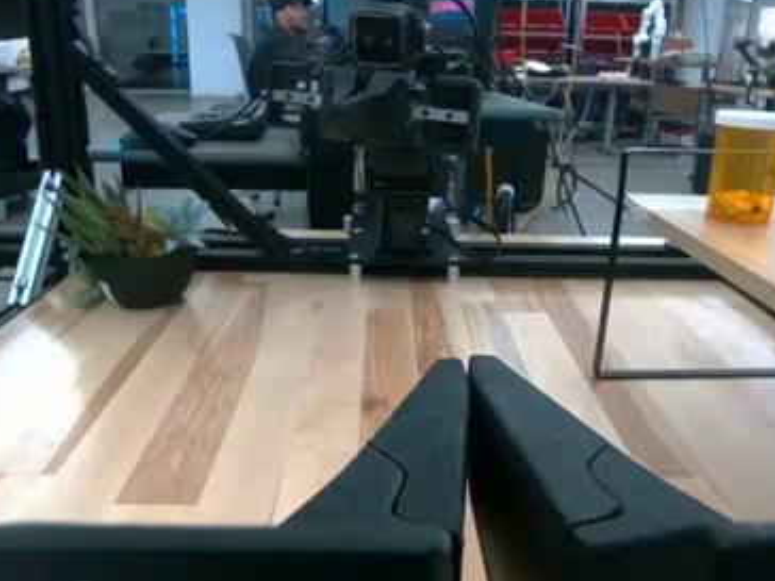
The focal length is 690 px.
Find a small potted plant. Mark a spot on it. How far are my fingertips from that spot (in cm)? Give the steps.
Where the fingertips would meet: at (468, 387), depth ≈ 10.9 cm
Small potted plant: at (133, 243), depth ≈ 63.0 cm
Ahead = object depth − fingertip depth = 63.0 − 10.9 = 52.1 cm
Right of the fingertips ≈ -25.6 cm
Down from the fingertips ≈ -4.3 cm
Straight-line distance = √(ahead² + right² + down²) = √(52.1² + (-25.6)² + (-4.3)²) = 58.2 cm
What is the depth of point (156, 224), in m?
0.644
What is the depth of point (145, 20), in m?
3.287
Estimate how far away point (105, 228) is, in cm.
61.8
